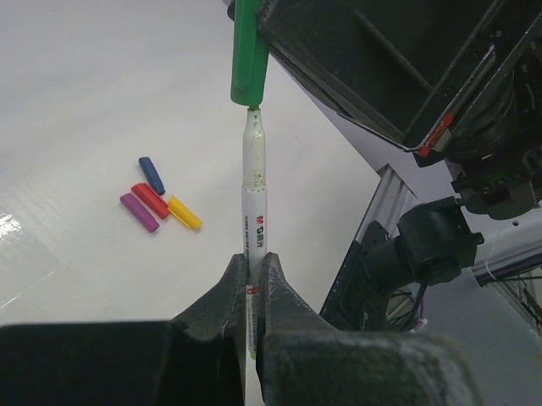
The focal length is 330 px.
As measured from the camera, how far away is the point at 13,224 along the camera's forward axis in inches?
9.49

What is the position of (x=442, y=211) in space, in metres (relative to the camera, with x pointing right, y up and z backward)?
(0.193, -0.006, -0.378)

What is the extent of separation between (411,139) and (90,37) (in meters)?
0.395

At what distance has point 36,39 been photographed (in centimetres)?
33.0

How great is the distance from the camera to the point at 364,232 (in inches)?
20.45

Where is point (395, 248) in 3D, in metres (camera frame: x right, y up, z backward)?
(0.154, -0.055, -0.424)

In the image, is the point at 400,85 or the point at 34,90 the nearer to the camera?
the point at 400,85

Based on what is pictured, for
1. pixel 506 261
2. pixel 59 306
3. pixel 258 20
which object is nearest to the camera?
pixel 258 20

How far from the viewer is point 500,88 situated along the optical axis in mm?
164

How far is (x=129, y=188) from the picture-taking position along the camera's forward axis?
1.028 ft

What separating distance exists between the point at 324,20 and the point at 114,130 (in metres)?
0.295

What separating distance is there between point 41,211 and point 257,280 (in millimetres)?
221

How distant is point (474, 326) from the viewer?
0.591 m

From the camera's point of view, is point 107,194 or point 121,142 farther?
point 121,142

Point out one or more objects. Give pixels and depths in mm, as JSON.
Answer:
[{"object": "white pen", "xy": [254, 203], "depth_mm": 126}, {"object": "green pen cap", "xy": [249, 59], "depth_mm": 99}]

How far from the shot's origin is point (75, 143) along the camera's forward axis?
0.302m

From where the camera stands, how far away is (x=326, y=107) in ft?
2.197

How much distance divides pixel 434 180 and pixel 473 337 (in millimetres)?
298
